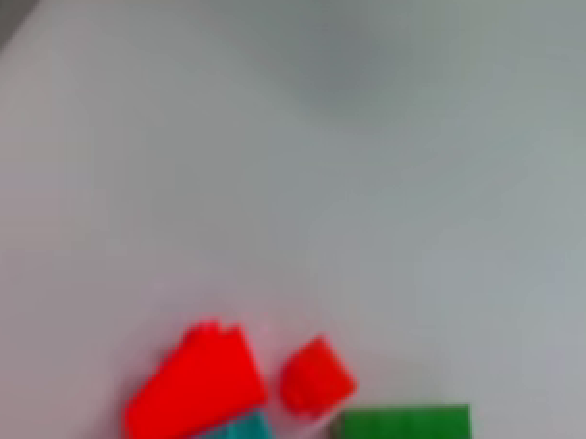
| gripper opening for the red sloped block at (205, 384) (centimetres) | 1.9 |
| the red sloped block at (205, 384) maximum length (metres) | 0.031 |
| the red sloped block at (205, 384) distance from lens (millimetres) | 271 |
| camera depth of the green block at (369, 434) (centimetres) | 27.6 |
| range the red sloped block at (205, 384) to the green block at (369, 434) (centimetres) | 4.0 |
